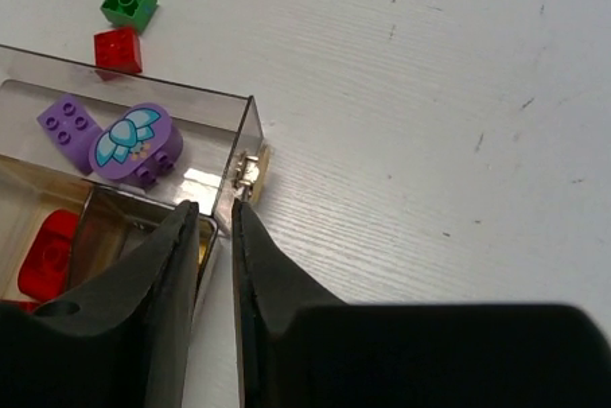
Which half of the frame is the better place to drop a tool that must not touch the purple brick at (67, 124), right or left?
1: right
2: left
1
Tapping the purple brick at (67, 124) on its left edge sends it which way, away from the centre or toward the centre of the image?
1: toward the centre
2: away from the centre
1
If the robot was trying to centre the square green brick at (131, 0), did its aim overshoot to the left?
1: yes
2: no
2
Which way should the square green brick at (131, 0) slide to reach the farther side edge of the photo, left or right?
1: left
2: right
2
